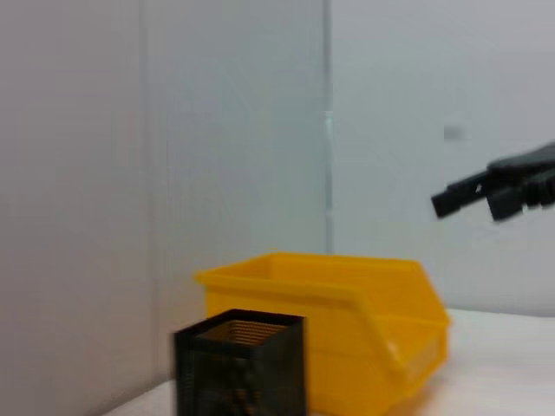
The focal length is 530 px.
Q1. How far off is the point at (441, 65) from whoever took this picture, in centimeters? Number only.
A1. 81.2

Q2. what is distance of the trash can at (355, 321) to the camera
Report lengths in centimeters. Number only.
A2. 43.9

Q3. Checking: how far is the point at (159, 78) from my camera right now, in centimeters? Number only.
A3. 54.6

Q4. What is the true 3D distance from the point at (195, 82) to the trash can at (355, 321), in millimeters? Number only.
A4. 318

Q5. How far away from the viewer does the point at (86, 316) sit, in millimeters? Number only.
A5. 482

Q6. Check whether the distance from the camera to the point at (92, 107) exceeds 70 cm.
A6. No.

